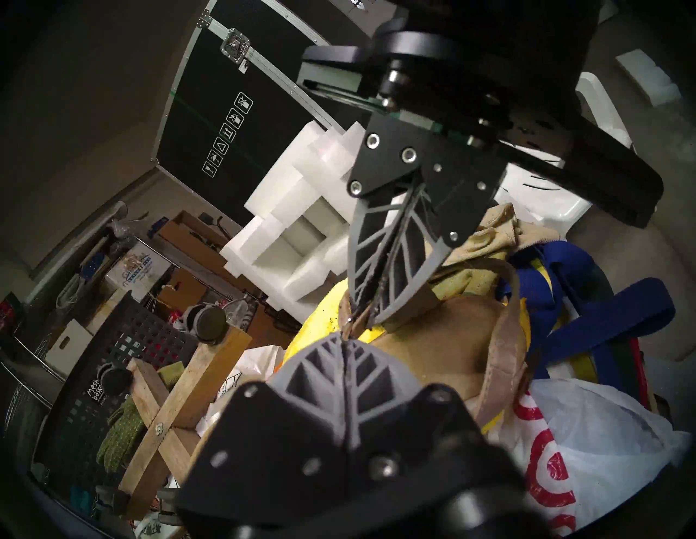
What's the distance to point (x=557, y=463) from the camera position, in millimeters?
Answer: 100 millimetres
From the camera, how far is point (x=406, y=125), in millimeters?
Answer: 87 millimetres
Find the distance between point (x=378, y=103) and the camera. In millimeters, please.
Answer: 105 millimetres
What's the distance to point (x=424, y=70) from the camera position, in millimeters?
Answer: 66 millimetres
